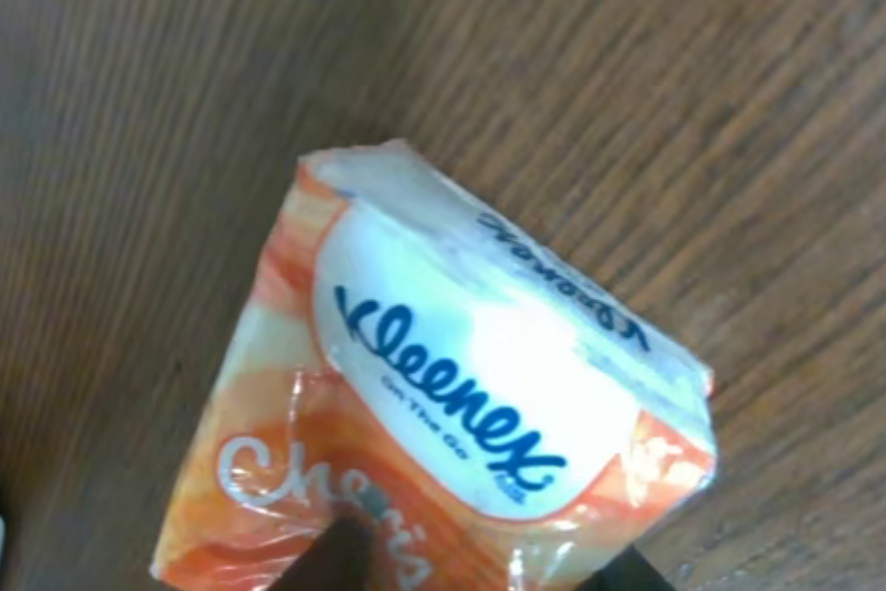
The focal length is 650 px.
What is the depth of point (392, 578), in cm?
8.1
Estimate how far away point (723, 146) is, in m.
0.077
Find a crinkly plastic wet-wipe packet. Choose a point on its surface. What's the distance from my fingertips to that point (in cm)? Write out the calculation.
Where the fingertips would meet: at (467, 553), depth ≈ 9.5 cm
Crinkly plastic wet-wipe packet: at (445, 388), depth ≈ 6.9 cm
Forward = object depth − fingertip depth = 6.9 − 9.5 = -2.6 cm
Right of the fingertips ≈ -0.2 cm
Down from the fingertips ≈ -2.7 cm
Total distance = √(forward² + right² + down²) = √((-2.6)² + (-0.2)² + (-2.7)²) = 3.8 cm
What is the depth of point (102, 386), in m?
0.140
